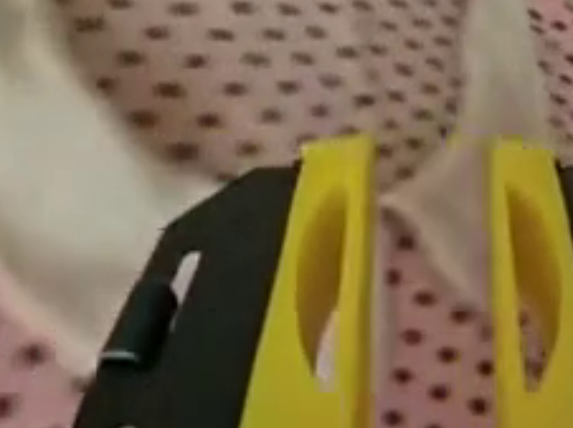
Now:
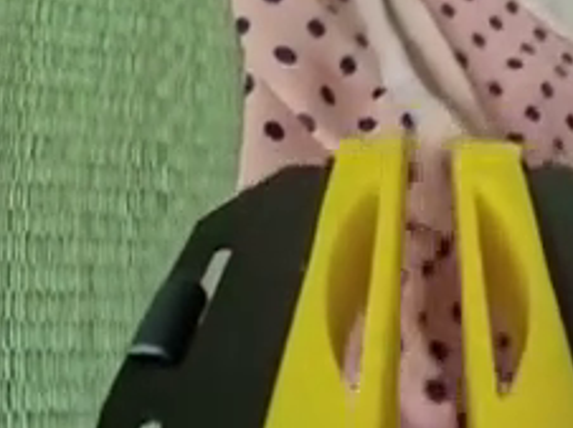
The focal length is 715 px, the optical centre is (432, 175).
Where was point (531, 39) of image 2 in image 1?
out of view
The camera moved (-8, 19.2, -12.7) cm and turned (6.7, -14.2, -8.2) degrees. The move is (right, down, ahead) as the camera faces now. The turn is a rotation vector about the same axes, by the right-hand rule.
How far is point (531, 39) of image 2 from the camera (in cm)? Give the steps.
In image 1: out of view, so can't triangulate
Depth by eye: about 34.6 cm
